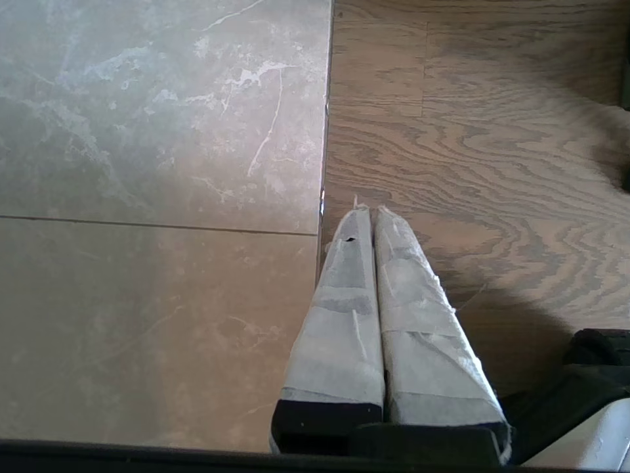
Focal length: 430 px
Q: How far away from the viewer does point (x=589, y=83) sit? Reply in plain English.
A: In camera coordinates, point (x=589, y=83) has a depth of 22.3 inches.
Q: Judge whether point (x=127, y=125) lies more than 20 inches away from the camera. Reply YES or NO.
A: YES.
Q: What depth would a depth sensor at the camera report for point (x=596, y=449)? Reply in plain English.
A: The distance between the lens and point (x=596, y=449) is 13.1 inches.
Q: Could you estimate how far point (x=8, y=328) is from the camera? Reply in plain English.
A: Point (x=8, y=328) lies at roughly 25.4 inches from the camera.
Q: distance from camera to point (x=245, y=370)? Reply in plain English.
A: The camera's distance to point (x=245, y=370) comes out to 23.9 inches.
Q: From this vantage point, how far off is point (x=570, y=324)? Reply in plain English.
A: Point (x=570, y=324) has a depth from the camera of 22.9 inches.
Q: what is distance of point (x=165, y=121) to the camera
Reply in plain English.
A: Looking through the camera, point (x=165, y=121) is about 23.9 inches away.
